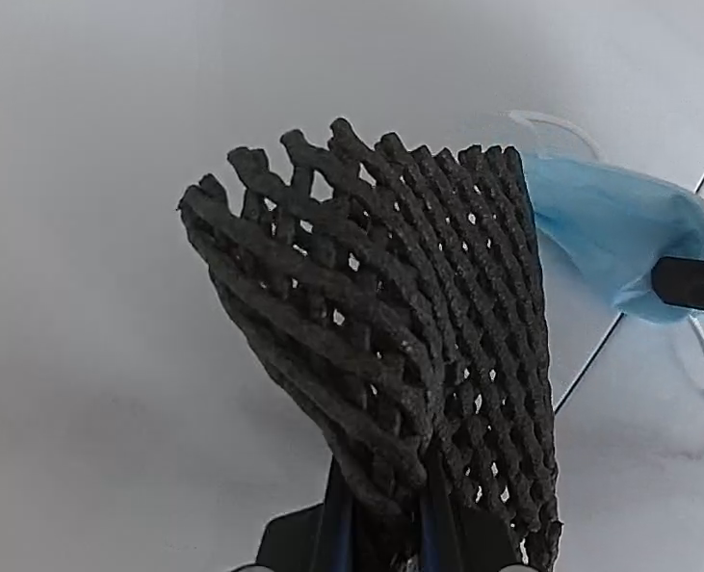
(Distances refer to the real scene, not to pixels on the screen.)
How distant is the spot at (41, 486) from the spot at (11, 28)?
Looks like 23 cm.
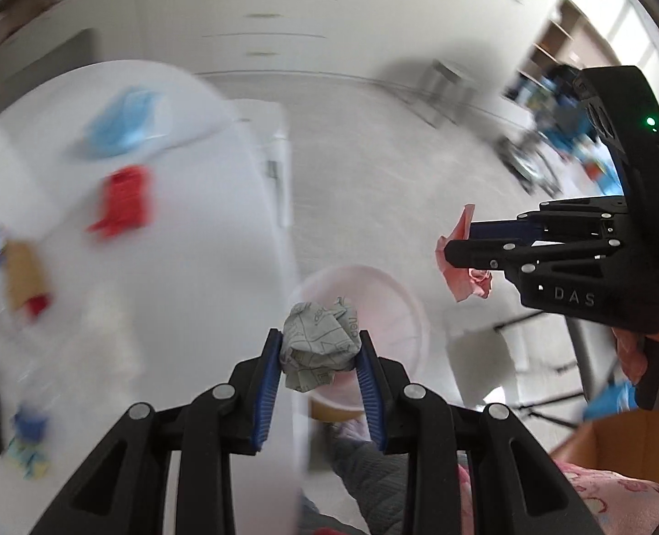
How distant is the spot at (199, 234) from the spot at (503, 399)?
Looks like 132 cm.
